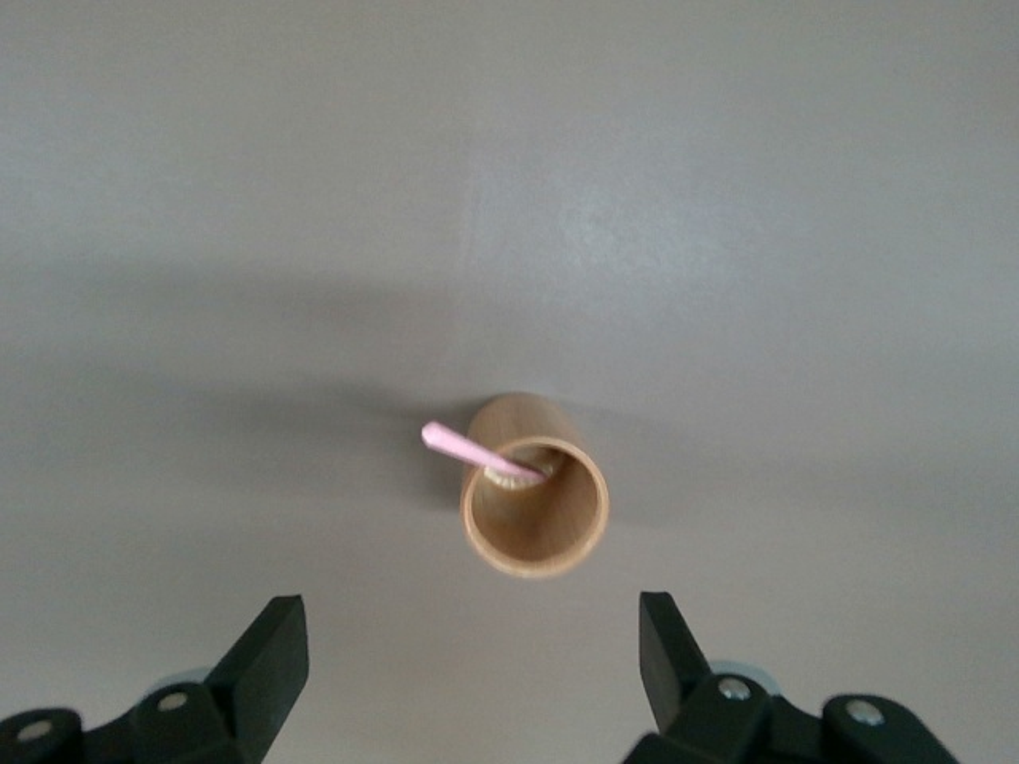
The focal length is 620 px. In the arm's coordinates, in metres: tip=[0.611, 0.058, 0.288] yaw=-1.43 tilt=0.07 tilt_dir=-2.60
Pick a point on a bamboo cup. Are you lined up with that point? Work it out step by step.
Bamboo cup: pixel (532, 532)
Going straight down, the gripper lands at: (484, 400)
Error right in the picture ≈ 0.030 m
Error up in the picture ≈ -0.074 m
Picture right, in the arm's axes = (cos(yaw), sin(yaw)) = (cos(-1.43), sin(-1.43)) = (0.140, -0.990)
Picture up, in the arm's axes = (-sin(yaw), cos(yaw)) = (0.990, 0.140)
Move = error right × picture right + error up × picture up = 0.030 × (0.140, -0.990) + (-0.074) × (0.990, 0.140) = (-0.069, -0.040) m
Target = tip + move = (0.611, 0.058) + (-0.069, -0.040) = (0.542, 0.018) m
Distance to move = √((-0.069)² + (-0.040)²) = 0.080 m
Lined up (within 0.02 m)? 0.080 ≥ 0.02, so no
